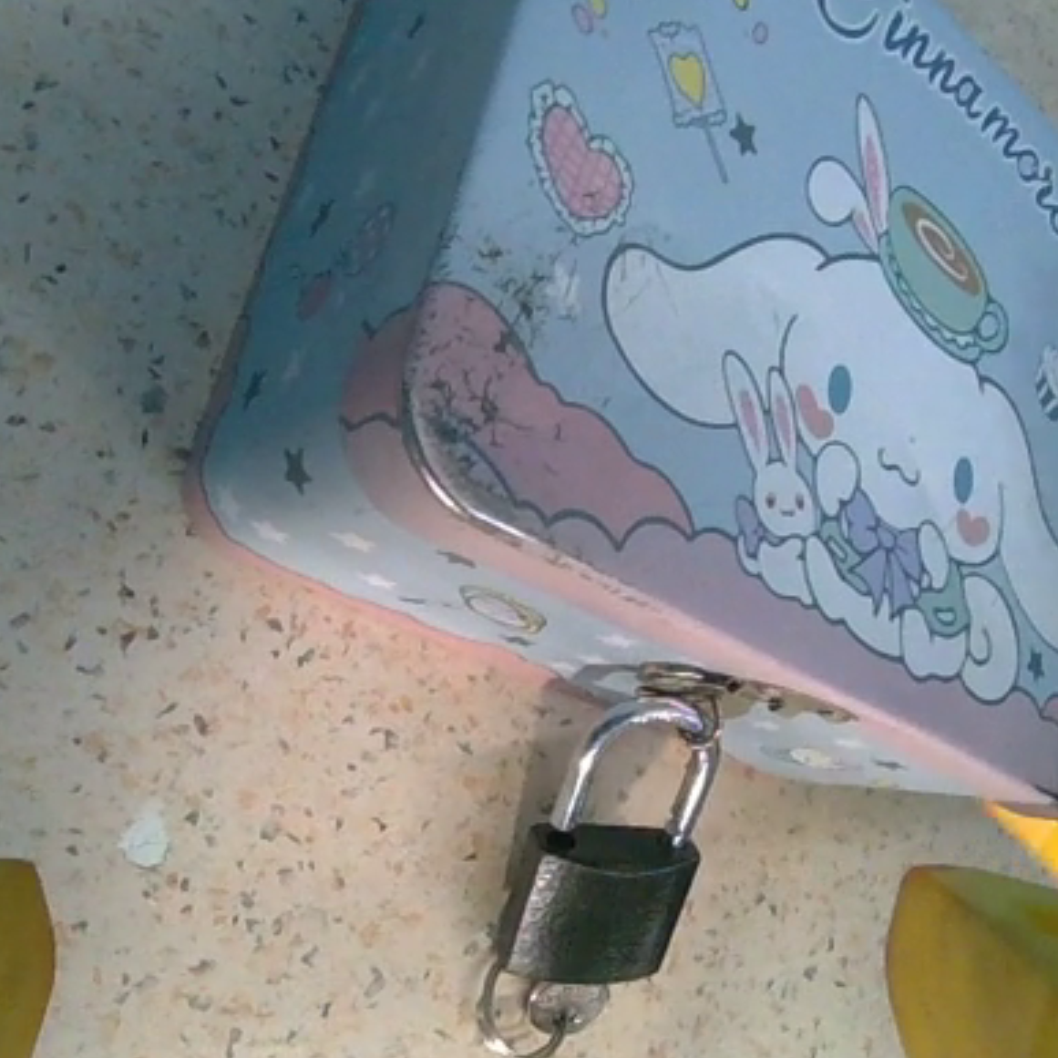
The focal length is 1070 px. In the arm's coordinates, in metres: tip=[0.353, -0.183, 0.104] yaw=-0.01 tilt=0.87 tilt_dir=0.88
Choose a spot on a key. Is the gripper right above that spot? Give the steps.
Key: pixel (539, 1004)
Where the gripper would land: (119, 828)
Offset right in the image ≈ 0.084 m
Offset up in the image ≈ -0.038 m
Image right, in the arm's axes = (cos(yaw), sin(yaw)) = (cos(-0.01), sin(-0.01)) = (1.000, -0.010)
Image up, in the arm's axes = (-sin(yaw), cos(yaw)) = (0.010, 1.000)
Move = offset right × image right + offset up × image up = 0.084 × (1.000, -0.010) + (-0.038) × (0.010, 1.000) = (0.084, -0.039) m
Goal = tip + move = (0.353, -0.183) + (0.084, -0.039) = (0.437, -0.222) m
Length of the move = √(0.084² + (-0.039)²) = 0.093 m
Lined up (within 0.02 m)? 0.093 ≥ 0.02, so no
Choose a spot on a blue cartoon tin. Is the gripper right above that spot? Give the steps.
Blue cartoon tin: pixel (725, 343)
Where the gripper would land: (119, 828)
Offset right in the image ≈ 0.055 m
Offset up in the image ≈ 0.069 m
Image right, in the arm's axes = (cos(yaw), sin(yaw)) = (cos(-0.01), sin(-0.01)) = (1.000, -0.010)
Image up, in the arm's axes = (-sin(yaw), cos(yaw)) = (0.010, 1.000)
Move = offset right × image right + offset up × image up = 0.055 × (1.000, -0.010) + 0.069 × (0.010, 1.000) = (0.056, 0.068) m
Goal = tip + move = (0.353, -0.183) + (0.056, 0.068) = (0.409, -0.115) m
Length of the move = √(0.056² + 0.068²) = 0.088 m
Lined up (within 0.02 m)? 0.088 ≥ 0.02, so no
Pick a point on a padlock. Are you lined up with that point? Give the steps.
Padlock: pixel (602, 898)
Where the gripper would land: (119, 828)
Offset right in the image ≈ 0.078 m
Offset up in the image ≈ -0.014 m
Image right, in the arm's axes = (cos(yaw), sin(yaw)) = (cos(-0.01), sin(-0.01)) = (1.000, -0.010)
Image up, in the arm's axes = (-sin(yaw), cos(yaw)) = (0.010, 1.000)
Move = offset right × image right + offset up × image up = 0.078 × (1.000, -0.010) + (-0.014) × (0.010, 1.000) = (0.078, -0.015) m
Goal = tip + move = (0.353, -0.183) + (0.078, -0.015) = (0.431, -0.198) m
Length of the move = √(0.078² + (-0.015)²) = 0.079 m
Lined up (within 0.02 m)? 0.079 ≥ 0.02, so no
